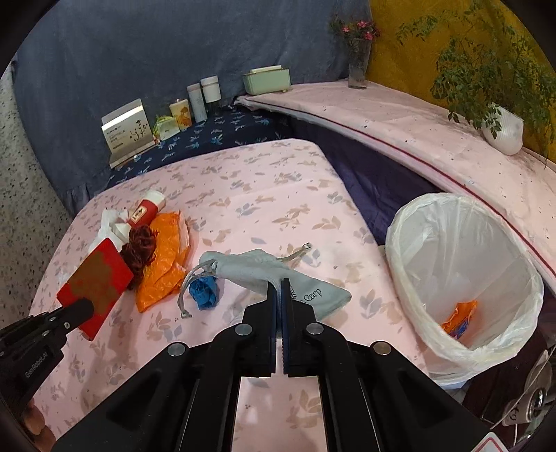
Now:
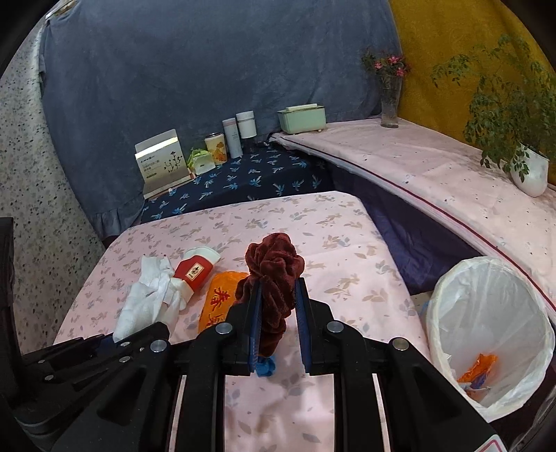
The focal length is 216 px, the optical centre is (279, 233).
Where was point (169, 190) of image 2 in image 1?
[134, 157]
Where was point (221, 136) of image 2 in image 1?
[185, 101]
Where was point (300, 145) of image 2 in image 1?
[263, 103]
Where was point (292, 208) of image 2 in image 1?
[247, 154]
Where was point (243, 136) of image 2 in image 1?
[208, 100]
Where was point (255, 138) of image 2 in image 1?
[220, 102]
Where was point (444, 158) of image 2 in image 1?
[410, 112]
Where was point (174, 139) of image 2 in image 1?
[140, 108]
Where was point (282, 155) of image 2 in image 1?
[246, 116]
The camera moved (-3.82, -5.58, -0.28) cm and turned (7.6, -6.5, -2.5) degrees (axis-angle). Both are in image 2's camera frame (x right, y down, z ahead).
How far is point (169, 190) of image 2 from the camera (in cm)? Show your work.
Match in image 1: (134, 157)
Lens distortion: too large to triangulate
Depth by eye ≈ 75.6 cm
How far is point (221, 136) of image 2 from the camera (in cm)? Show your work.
Match in image 1: (185, 101)
Lens distortion: too large to triangulate
Depth by eye ≈ 85.2 cm
